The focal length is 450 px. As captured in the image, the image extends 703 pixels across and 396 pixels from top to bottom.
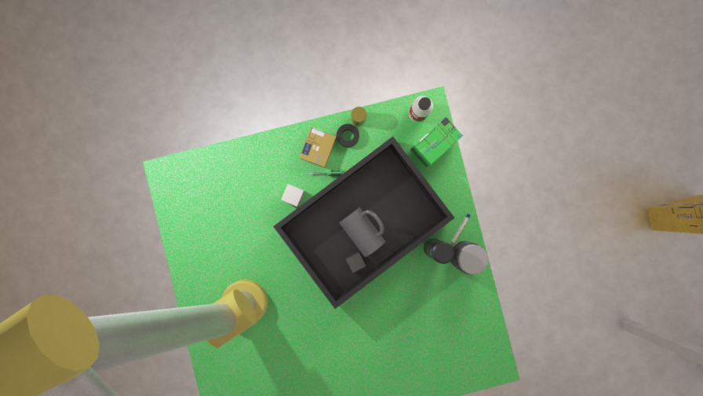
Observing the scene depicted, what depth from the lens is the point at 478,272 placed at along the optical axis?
43.37 inches

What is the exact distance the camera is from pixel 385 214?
3.932ft

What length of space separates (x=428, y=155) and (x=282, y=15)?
139.6 centimetres

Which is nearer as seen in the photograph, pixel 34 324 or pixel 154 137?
pixel 34 324

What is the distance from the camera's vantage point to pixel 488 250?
2139mm

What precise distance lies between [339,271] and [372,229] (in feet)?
0.51

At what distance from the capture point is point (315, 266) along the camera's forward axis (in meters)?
1.19

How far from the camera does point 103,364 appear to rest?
54.3 cm

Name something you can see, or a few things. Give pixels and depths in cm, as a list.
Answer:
- box (318, 147): 117.5 cm
- can (438, 251): 106.6 cm
- block (355, 262): 115.7 cm
- mug (363, 231): 113.0 cm

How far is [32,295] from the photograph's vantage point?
2120mm

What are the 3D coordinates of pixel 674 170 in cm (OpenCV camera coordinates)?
(156.1, -13.1, 215.4)

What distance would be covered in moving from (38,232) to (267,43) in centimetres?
142.1

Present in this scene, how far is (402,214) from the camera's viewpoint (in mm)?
1199

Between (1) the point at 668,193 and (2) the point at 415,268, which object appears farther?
(1) the point at 668,193

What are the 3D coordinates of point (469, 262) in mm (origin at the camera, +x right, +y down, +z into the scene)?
(292, 158, 1102)

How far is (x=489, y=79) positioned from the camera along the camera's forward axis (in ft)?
7.08

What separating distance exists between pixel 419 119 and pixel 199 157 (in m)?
0.60

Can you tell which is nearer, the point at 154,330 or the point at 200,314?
the point at 154,330
